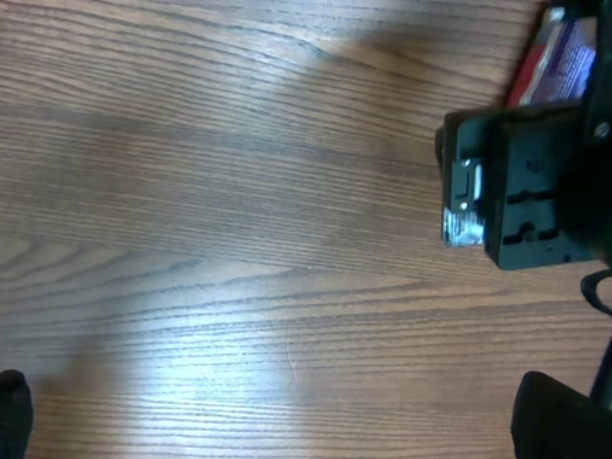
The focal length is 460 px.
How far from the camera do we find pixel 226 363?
358 millimetres

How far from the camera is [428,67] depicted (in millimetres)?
327

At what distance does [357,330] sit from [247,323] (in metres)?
0.089

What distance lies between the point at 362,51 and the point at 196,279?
0.196 metres

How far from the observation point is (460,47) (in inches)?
12.90

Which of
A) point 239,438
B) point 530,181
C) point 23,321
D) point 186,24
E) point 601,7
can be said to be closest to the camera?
point 601,7

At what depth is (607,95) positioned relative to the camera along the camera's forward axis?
182 millimetres

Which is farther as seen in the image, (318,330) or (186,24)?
(318,330)

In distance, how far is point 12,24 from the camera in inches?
10.40

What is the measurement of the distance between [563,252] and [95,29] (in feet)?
0.932

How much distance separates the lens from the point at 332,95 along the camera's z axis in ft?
1.043

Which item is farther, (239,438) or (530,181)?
(239,438)

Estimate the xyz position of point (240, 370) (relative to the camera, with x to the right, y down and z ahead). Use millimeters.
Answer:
(-52, 112, 363)

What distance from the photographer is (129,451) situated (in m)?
0.363

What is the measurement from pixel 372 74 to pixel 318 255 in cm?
13.3

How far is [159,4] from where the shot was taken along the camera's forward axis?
0.279 meters

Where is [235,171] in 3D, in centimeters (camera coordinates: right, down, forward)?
(-5.0, -4.0, 31.8)

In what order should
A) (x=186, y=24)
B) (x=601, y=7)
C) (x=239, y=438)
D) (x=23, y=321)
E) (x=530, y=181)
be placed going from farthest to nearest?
(x=239, y=438), (x=23, y=321), (x=186, y=24), (x=530, y=181), (x=601, y=7)

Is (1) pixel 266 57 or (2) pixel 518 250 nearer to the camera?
(2) pixel 518 250

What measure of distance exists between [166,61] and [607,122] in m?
0.238

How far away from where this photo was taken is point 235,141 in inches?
12.29

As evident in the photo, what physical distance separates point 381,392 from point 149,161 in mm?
267

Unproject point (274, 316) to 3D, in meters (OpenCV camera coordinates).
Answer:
(-0.025, 0.067, 0.355)
